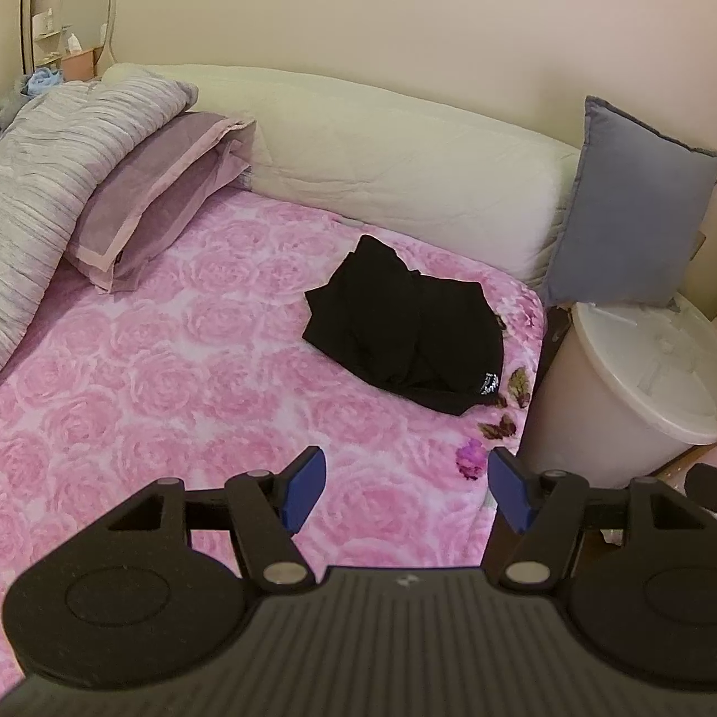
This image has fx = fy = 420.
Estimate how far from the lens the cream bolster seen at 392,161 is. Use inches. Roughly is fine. 31 in
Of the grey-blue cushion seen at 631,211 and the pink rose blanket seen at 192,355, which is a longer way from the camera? The grey-blue cushion
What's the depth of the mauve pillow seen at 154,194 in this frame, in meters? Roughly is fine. 0.65 m
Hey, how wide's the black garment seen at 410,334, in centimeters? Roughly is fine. 35 cm
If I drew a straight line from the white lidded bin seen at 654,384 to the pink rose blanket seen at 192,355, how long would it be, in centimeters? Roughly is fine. 85 cm
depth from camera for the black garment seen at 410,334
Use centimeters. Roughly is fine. 66 cm
